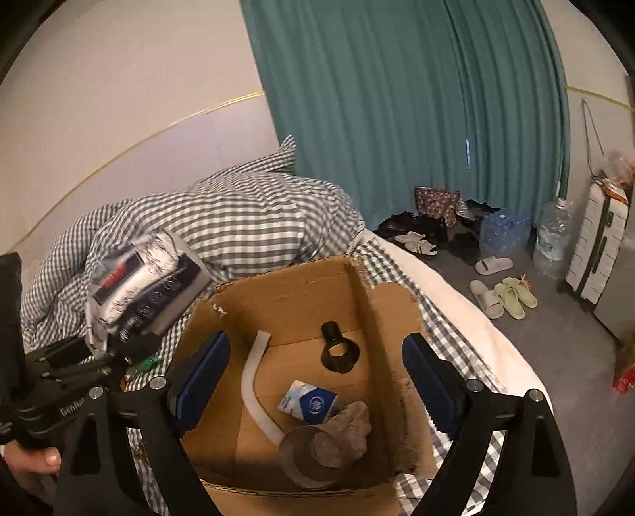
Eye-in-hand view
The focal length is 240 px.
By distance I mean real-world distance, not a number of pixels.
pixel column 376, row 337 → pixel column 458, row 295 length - 9.9in
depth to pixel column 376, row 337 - 9.1in
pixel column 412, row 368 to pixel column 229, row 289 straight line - 12.5in
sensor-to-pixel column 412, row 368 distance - 4.0in
